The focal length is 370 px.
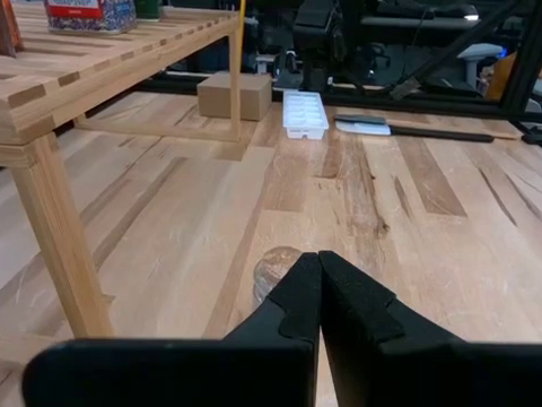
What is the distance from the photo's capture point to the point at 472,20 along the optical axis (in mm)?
1047

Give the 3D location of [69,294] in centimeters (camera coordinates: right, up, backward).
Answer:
(-9.7, -4.4, -17.6)

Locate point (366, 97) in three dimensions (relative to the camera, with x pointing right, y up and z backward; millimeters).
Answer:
(183, 202, -701)

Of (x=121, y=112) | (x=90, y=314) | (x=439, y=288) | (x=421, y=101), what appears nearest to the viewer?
(x=90, y=314)

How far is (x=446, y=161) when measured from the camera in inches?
20.07

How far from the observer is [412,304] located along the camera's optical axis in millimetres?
277

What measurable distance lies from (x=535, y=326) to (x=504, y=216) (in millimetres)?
158

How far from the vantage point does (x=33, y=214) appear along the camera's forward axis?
0.151m

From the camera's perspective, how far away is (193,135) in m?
0.545

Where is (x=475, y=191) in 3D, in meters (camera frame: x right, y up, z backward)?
(0.247, 0.014, -0.434)

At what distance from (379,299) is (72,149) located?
1.687 ft

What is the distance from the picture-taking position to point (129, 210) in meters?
0.373

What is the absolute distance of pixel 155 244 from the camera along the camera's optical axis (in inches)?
12.90

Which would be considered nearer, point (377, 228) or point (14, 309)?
point (14, 309)

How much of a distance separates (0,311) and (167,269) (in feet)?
0.382

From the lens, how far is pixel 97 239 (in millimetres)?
331

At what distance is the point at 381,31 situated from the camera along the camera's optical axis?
3.411 ft

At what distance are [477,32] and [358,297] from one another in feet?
2.339

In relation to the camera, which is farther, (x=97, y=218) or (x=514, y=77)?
(x=514, y=77)

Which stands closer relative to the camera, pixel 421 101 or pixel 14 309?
pixel 14 309

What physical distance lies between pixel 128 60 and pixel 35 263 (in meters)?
0.198

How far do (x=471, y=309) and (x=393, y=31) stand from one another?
0.968m

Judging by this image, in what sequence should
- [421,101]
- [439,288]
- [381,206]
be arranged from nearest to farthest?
[439,288] < [381,206] < [421,101]
